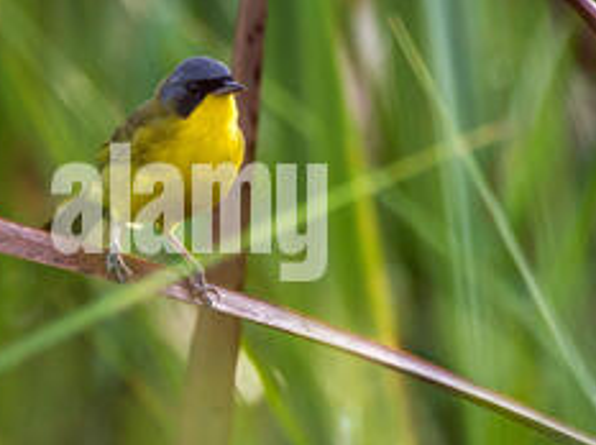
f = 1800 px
The small yellow bird measures four centimetres across.
The depth of the small yellow bird is sixty-two centimetres.
